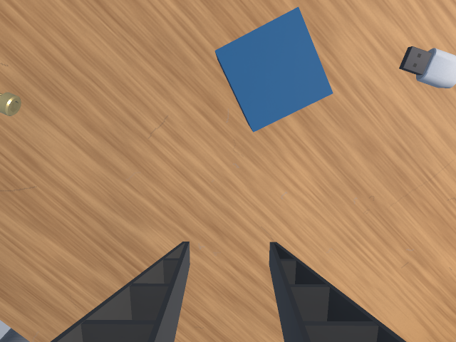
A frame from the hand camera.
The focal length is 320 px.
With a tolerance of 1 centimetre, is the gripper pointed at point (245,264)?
no
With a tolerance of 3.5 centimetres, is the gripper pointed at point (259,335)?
no
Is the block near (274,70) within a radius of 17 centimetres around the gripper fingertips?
yes
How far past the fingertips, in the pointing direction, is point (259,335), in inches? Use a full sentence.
The remaining forward travel before the fingers are even with point (259,335) is 1.5 inches.
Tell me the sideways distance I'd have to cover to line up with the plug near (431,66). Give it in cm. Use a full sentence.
The left/right displacement of the plug near (431,66) relative to the tool tip is 10.9 centimetres right.
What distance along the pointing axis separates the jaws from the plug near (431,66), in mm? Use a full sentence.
The approach-axis offset between the TCP and the plug near (431,66) is 26 millimetres.
